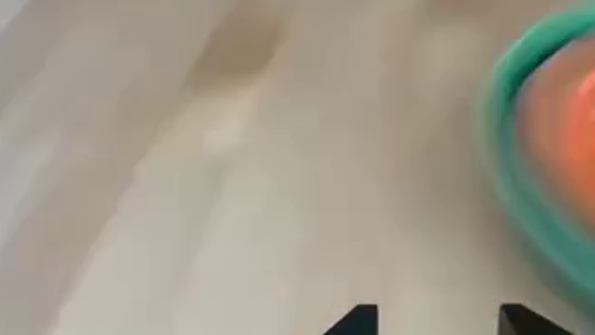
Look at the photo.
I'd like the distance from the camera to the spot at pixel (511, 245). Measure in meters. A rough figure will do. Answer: Approximately 0.27 m.
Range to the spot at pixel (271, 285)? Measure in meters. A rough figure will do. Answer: Roughly 0.27 m.
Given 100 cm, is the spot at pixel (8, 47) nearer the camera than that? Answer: yep
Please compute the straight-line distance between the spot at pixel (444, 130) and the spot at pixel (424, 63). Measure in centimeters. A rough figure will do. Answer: My estimate is 7 cm.
